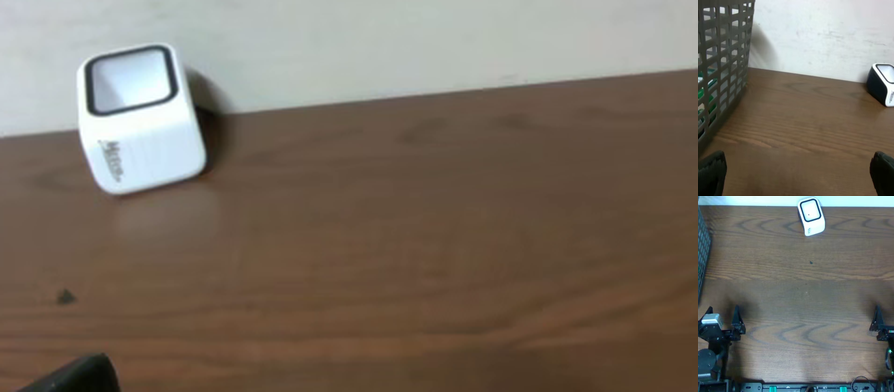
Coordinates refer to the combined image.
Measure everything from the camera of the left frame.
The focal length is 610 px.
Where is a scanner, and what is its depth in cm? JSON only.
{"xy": [139, 124], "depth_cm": 46.6}
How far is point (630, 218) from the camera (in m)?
0.394
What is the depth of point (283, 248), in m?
0.406
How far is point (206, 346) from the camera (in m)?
0.335
